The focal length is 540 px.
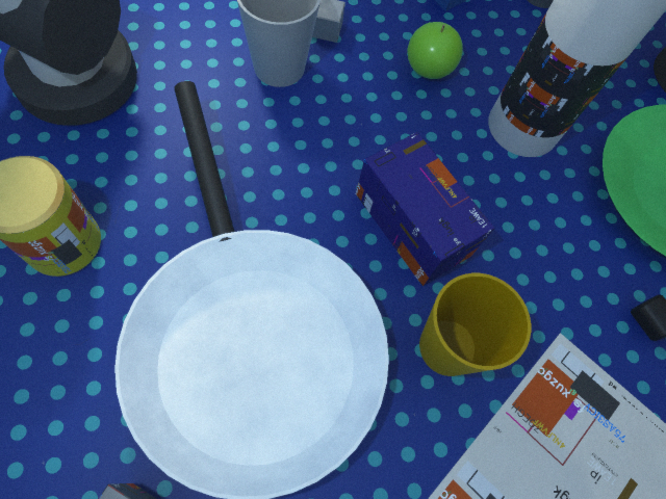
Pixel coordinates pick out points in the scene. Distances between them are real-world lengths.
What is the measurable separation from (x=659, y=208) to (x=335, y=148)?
0.381 m

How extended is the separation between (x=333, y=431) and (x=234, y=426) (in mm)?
90

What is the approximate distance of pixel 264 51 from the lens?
23.21 inches

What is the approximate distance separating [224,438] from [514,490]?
0.270 m

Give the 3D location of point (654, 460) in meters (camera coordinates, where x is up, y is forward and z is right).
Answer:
(-0.202, 0.516, 0.307)

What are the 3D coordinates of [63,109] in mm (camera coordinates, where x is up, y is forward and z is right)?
(150, 576, -287)

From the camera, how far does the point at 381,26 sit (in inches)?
27.67

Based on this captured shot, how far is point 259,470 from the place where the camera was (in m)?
0.472

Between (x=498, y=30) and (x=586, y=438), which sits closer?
(x=586, y=438)

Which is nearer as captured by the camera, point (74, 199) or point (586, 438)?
point (74, 199)

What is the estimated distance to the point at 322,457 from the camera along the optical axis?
1.527ft

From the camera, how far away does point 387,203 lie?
1.767ft

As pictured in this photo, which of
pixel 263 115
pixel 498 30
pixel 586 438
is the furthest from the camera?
pixel 498 30

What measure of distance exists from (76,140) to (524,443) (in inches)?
22.22

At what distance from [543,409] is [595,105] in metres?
0.393

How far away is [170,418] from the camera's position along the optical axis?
490mm

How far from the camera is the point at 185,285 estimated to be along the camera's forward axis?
526 mm

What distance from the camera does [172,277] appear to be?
0.511 metres

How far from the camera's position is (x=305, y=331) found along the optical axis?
1.745 feet

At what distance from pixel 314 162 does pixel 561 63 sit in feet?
0.885

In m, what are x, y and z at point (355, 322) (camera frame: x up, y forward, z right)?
(-0.072, 0.526, 0.022)

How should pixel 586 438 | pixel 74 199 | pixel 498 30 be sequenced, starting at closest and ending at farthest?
pixel 74 199, pixel 586 438, pixel 498 30
